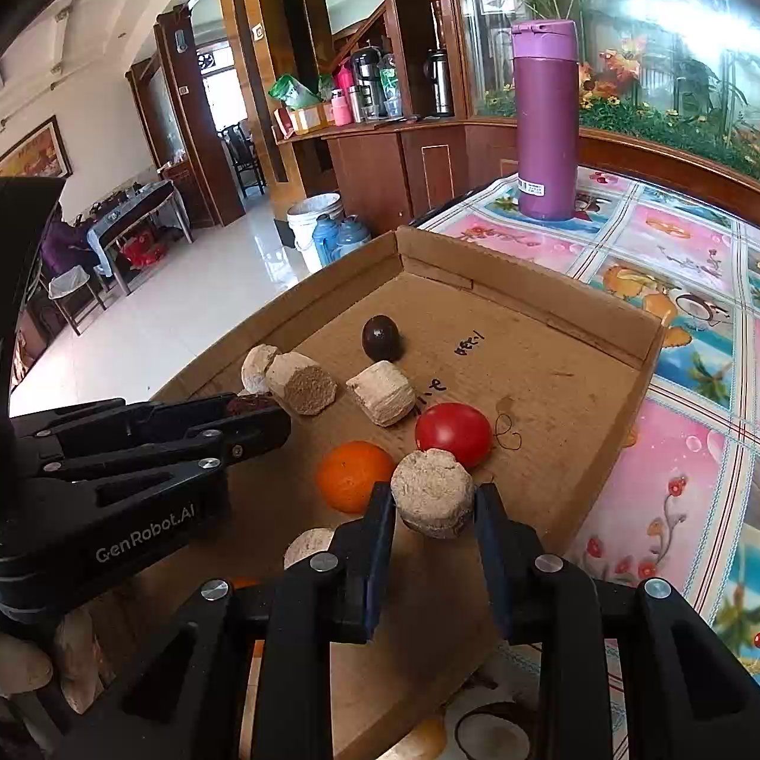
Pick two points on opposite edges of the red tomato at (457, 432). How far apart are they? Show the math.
True size ≈ 3.2 cm
Edge pixels: (419, 417), (490, 446)
Size in the image = √((490 − 419)² + (446 − 417)²) = 77 px
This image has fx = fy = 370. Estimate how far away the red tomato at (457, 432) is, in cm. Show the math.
Distance from the camera = focal length × true size / size in the image = 370 × 3.2 / 77 = 15.4 cm
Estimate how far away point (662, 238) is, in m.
0.297
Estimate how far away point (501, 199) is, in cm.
36.5
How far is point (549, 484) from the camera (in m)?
0.153
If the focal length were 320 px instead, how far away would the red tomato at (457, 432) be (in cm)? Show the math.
Distance from the camera = focal length × true size / size in the image = 320 × 3.2 / 77 = 13.3 cm
